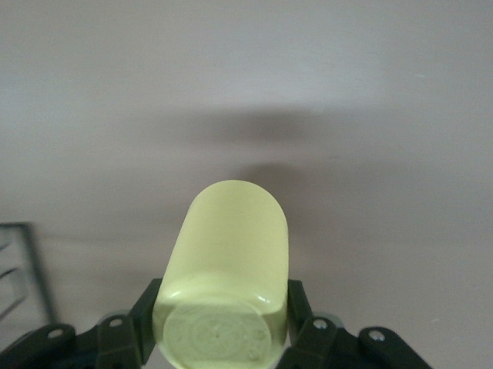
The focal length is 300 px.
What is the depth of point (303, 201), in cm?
30.6
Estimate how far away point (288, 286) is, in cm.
14.4
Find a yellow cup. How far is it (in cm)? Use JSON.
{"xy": [219, 310], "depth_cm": 11.3}
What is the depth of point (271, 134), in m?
0.293
